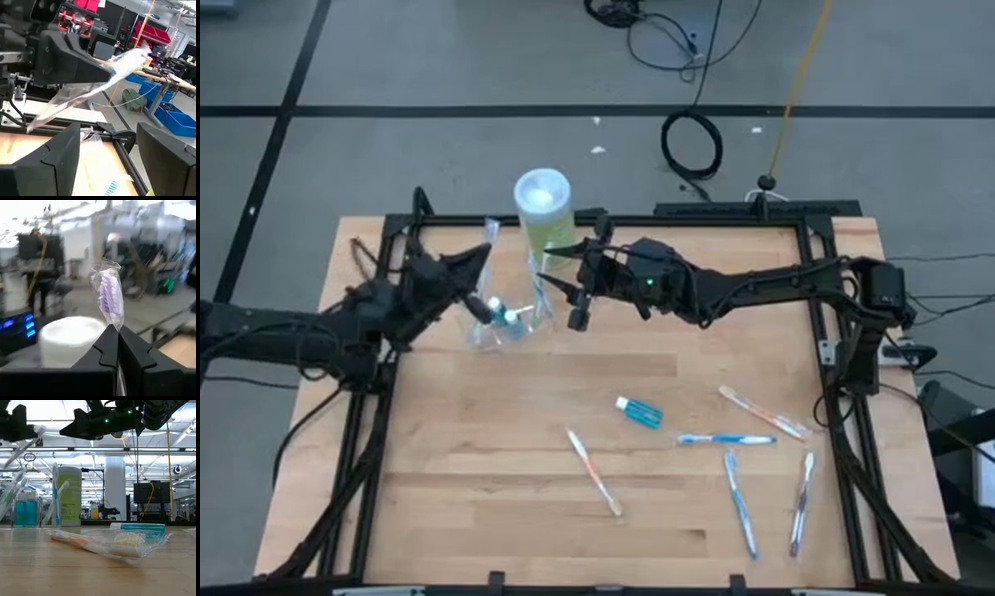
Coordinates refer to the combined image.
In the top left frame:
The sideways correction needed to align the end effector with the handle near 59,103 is five centimetres to the left.
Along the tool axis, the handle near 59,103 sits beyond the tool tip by eleven centimetres.
